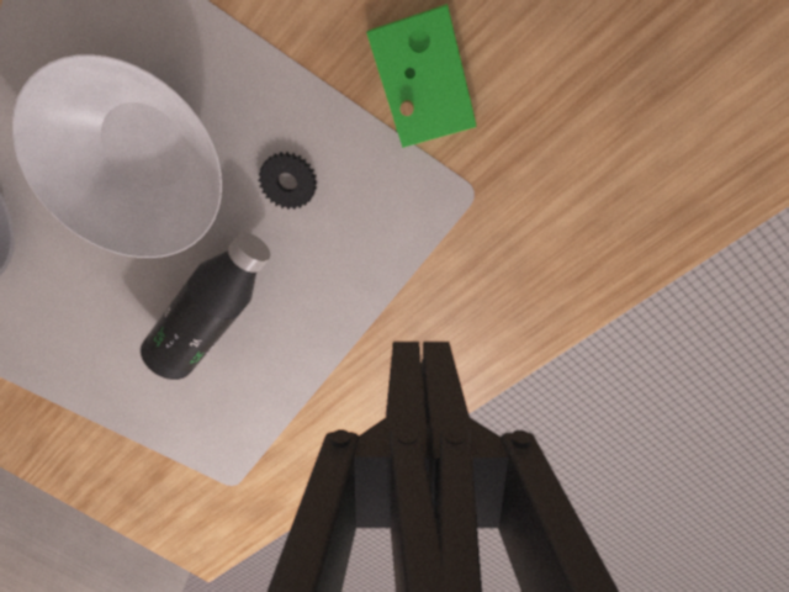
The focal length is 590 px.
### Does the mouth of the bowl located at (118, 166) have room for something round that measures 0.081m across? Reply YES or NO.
YES

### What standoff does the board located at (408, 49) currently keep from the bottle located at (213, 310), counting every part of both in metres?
0.136

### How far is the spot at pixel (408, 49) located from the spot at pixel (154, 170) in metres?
0.218

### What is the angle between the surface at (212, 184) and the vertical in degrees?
40

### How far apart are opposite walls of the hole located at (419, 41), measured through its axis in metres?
0.014

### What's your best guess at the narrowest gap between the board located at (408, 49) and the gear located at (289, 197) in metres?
0.071

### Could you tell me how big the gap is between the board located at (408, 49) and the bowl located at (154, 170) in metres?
0.122

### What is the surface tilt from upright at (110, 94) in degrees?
49

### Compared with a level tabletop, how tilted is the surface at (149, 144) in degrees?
0

